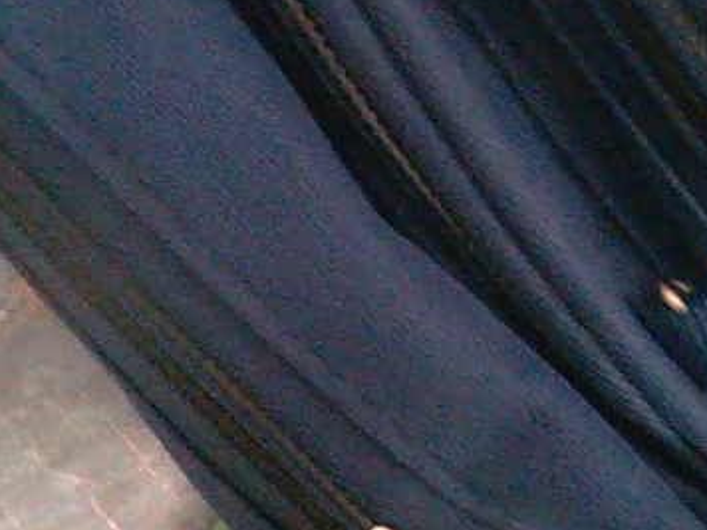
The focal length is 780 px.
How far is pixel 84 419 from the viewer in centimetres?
17.4

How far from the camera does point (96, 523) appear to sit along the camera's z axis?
0.176 meters

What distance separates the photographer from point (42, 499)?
0.558ft

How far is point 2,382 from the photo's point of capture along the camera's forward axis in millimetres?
166
